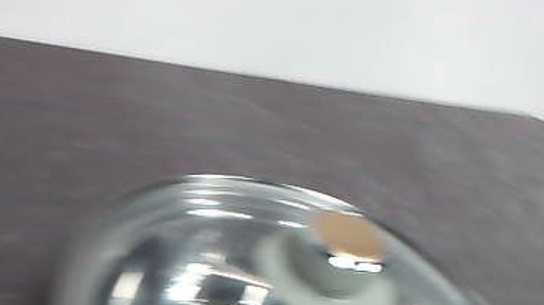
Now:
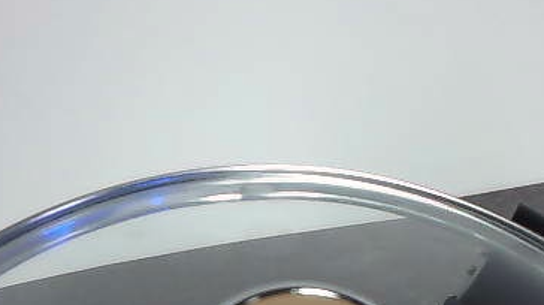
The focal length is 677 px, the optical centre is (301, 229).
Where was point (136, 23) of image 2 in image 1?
out of view
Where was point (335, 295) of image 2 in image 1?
moved
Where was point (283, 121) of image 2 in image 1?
out of view
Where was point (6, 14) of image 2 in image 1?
out of view
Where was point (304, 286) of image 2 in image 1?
moved
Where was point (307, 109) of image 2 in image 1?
out of view
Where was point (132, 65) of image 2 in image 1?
out of view
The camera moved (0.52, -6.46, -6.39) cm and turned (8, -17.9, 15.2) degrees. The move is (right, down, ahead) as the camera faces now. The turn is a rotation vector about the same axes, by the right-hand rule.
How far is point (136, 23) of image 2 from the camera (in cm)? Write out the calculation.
In image 1: out of view, so can't triangulate
Estimated depth ≈ 72.6 cm
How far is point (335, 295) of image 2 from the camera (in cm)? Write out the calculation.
In image 1: it moved, so can't triangulate
Estimated depth ≈ 11.9 cm
